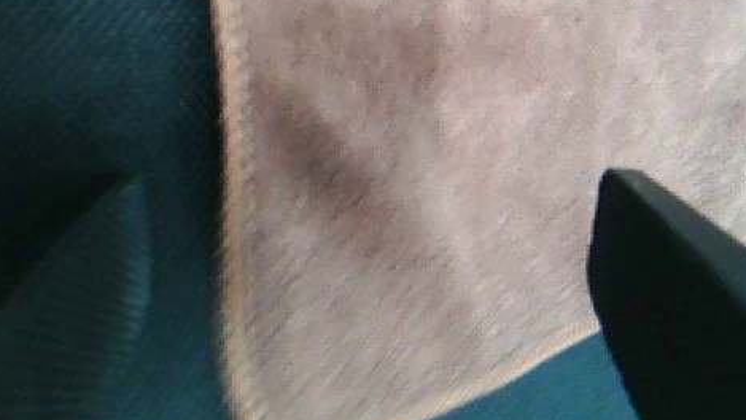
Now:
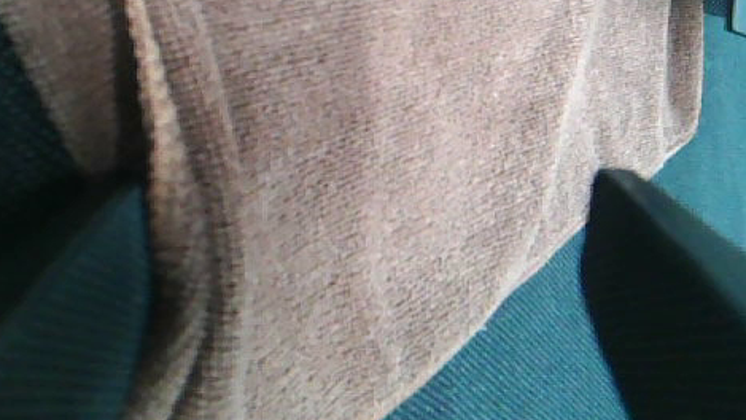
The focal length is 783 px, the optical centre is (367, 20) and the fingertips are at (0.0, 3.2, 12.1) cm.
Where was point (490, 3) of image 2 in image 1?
[707, 7]
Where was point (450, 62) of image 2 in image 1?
[671, 50]
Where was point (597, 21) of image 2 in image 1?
out of view
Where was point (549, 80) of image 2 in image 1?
out of view
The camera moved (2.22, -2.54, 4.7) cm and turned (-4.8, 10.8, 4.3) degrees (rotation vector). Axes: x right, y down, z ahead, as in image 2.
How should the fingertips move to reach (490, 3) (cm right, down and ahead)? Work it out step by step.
In image 1: (707, 7)
Lens distortion: small
Corrected for the turn = (707, 7) rotated by (4.8, -10.8, -4.3) degrees = (540, -75)
Parallax in y = -75 - 3 = -78 px
Pixels from centre = -75 - 20 = -95 px
Depth = (focal length · move down - pixels from centre · move ahead) / parallax = (783 · (-2.54) - (-95) · 4.7) / (-78) = (-1988.82 - (-446.5)) / (-78) = -1542.32 / (-78) = 19.8 cm
Right of the camera = (x - centre x) · depth / focal length = (490 - 367) · 19.8 / 783 = 3.1 cm
Down from the camera = (y - centre y) · depth / focal length = (3 - 20) · 19.8 / 783 = -0.4 cm
From the fingertips = (right, down, depth) - fingertips = (3.1, -0.4, 19.8) - (0.0, 3.2, 12.1) = (3.1, -3.6, 7.7) cm
Is that point where the fingertips would close? no
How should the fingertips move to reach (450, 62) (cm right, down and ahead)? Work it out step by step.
In image 1: (671, 50)
Lens distortion: small
Corrected for the turn = (671, 50) rotated by (4.8, -10.8, -4.3) degrees = (510, -32)
Parallax in y = -32 - 62 = -94 px
Pixels from centre = -32 - 20 = -52 px
Depth = (focal length · move down - pixels from centre · move ahead) / parallax = (783 · (-2.54) - (-52) · 4.7) / (-94) = (-1988.82 - (-244.4)) / (-94) = -1744.42 / (-94) = 18.6 cm
Right of the camera = (x - centre x) · depth / focal length = (450 - 367) · 18.6 / 783 = 2.0 cm
Down from the camera = (y - centre y) · depth / focal length = (62 - 20) · 18.6 / 783 = 1.0 cm
From the fingertips = (right, down, depth) - fingertips = (2.0, 1.0, 18.6) - (0.0, 3.2, 12.1) = (2.0, -2.2, 6.5) cm
Is that point where the fingertips would close? no
